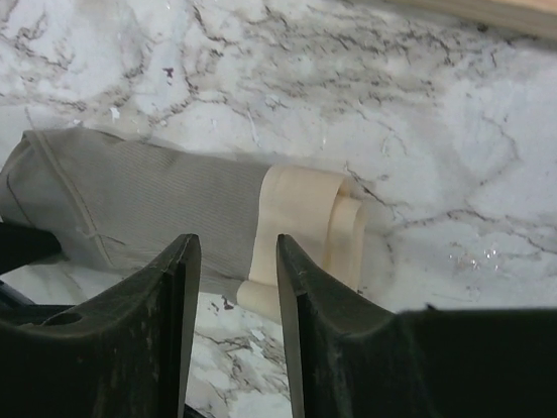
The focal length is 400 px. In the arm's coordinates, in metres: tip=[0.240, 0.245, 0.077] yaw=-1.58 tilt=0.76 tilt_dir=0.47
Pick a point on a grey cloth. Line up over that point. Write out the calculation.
Grey cloth: at (116, 198)
Spot straight below the gripper: (273, 218)
Offset right in the picture ≈ -0.098 m
Offset up in the picture ≈ 0.001 m
Picture right, in the arm's axes = (cos(yaw), sin(yaw)) = (cos(-1.58), sin(-1.58)) = (-0.009, -1.000)
Picture up, in the arm's axes = (-sin(yaw), cos(yaw)) = (1.000, -0.009)
Move = offset right * picture right + offset up * picture up = -0.098 * (-0.009, -1.000) + 0.001 * (1.000, -0.009) = (0.002, 0.098) m
Goal = tip + move = (0.240, 0.245) + (0.002, 0.098) = (0.242, 0.343) m
Distance to move = sqrt(0.002^2 + 0.098^2) = 0.098 m
Already lined up (within 0.02 m)? 0.098 >= 0.02, so no
